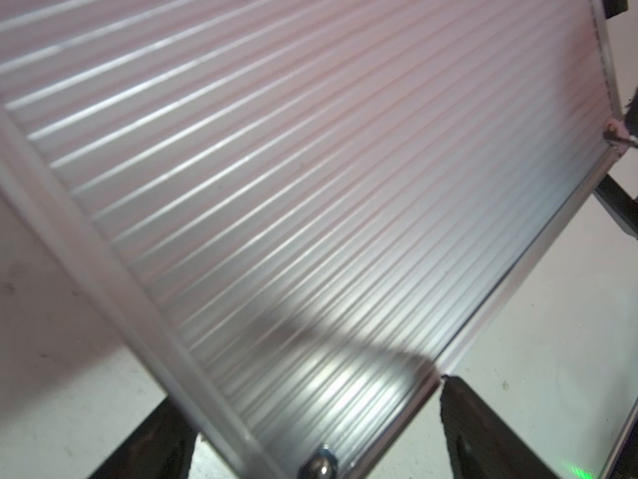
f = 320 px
> Please give distance of pixel 350,257 from pixel 205,141. Measure in millimeters.
43
> How far do you reckon pixel 10,472 is from pixel 560,438? Measure in millimeters.
350
> How far away does pixel 389,116 sit from the point where this was shot? Measure in millimeters.
81
> does the camera sit more than 33 mm from pixel 205,141
(Y/N)
Y.
